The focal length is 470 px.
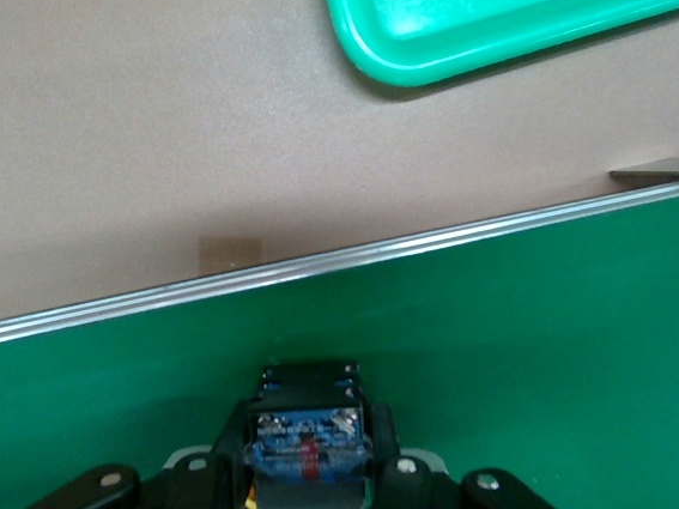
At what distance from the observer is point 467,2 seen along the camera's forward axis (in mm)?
203

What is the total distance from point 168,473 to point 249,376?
0.040 m

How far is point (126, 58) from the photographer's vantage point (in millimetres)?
202

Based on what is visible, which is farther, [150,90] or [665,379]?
[150,90]

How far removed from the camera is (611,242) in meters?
0.156

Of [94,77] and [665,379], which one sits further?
[94,77]

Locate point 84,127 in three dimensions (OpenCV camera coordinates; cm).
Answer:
(-11.3, -5.6, 20.7)

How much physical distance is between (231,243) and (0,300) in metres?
0.113

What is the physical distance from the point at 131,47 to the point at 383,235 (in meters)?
0.139

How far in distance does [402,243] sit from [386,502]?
8.8 centimetres

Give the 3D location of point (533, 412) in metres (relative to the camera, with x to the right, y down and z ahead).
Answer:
(0.071, 0.058, 0.167)

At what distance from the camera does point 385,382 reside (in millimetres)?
161

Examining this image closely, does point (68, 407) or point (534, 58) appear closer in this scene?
point (68, 407)

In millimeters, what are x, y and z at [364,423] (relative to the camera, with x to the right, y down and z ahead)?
(7, 50, 136)

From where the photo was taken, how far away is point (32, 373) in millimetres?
154

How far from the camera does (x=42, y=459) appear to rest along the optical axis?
16.0cm

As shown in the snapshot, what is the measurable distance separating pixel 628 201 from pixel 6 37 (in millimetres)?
256

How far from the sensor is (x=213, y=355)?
0.156 meters

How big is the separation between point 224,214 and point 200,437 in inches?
3.94

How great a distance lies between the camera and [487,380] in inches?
6.43

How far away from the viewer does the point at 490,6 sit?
0.204 metres
